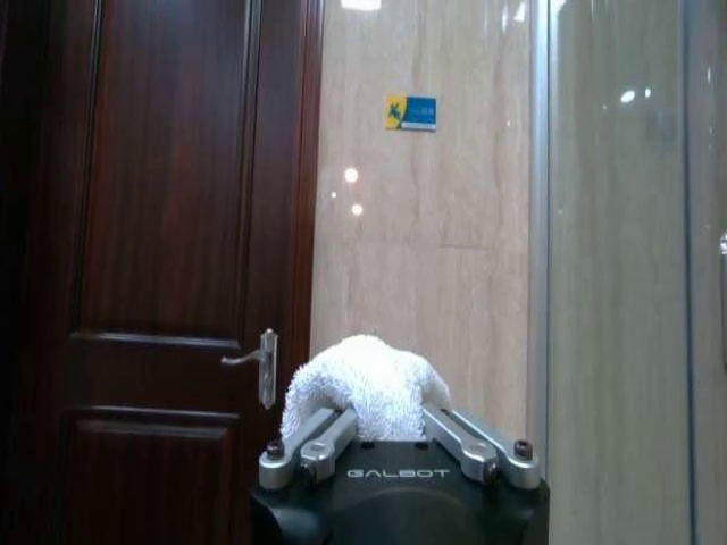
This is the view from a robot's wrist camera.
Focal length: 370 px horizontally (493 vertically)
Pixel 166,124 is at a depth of ninety-six centimetres.
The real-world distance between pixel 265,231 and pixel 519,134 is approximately sixty-four centimetres.
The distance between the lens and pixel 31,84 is ninety-three centimetres.
